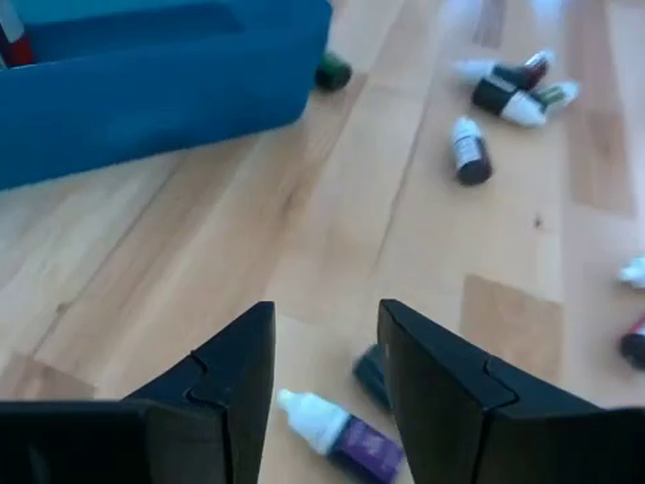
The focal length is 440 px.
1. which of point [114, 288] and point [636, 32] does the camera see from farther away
Point [636, 32].
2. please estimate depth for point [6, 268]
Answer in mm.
188 mm.
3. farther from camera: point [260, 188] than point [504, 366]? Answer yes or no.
Yes.
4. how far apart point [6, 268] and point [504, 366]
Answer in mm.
210 mm.
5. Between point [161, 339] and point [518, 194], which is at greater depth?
Point [518, 194].
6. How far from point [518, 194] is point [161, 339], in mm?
208 mm.
